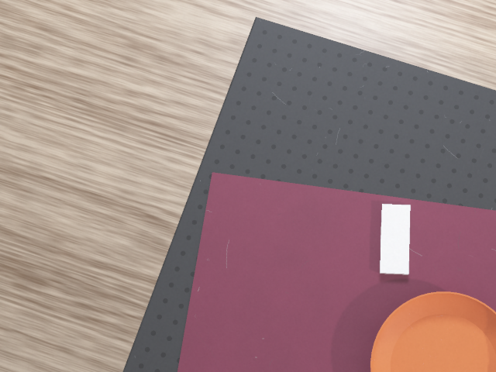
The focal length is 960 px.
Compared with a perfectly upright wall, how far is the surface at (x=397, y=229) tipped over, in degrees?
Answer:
90
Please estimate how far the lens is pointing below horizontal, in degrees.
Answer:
75
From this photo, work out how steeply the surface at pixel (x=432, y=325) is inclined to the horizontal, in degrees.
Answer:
0
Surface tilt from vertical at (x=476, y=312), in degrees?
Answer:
57
